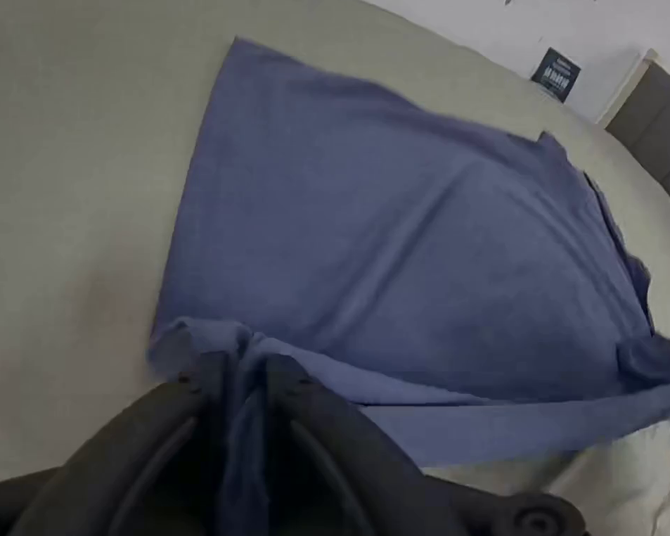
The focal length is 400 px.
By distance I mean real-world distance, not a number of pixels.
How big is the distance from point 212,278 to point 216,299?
14 mm

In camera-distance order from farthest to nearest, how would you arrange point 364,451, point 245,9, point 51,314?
point 245,9
point 51,314
point 364,451

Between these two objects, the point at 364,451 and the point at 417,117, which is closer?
the point at 364,451

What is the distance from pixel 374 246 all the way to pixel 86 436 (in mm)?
222

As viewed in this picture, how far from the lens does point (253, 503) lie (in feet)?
0.309

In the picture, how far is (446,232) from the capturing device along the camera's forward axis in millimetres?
339

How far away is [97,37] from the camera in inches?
12.08

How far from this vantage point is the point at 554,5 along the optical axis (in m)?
0.888

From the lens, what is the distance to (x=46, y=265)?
0.603 ft

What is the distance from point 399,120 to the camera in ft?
1.331

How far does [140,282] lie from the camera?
209 mm

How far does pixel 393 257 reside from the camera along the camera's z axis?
0.978 ft

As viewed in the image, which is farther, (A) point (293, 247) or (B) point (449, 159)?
(B) point (449, 159)

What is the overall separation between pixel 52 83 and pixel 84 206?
14.4 centimetres

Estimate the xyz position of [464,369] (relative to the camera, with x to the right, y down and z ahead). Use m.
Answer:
(0.093, 0.074, 0.277)

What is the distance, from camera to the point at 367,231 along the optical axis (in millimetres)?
300

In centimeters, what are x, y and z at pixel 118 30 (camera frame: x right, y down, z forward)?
(-22.6, -25.2, 32.9)

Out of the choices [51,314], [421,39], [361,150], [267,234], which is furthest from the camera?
[421,39]

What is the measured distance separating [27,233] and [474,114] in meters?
0.619

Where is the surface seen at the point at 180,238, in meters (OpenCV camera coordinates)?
(-0.096, -0.017, 0.235)

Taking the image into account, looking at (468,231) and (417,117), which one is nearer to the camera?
(468,231)

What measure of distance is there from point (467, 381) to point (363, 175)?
0.184 metres

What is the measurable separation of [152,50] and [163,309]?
0.287 m
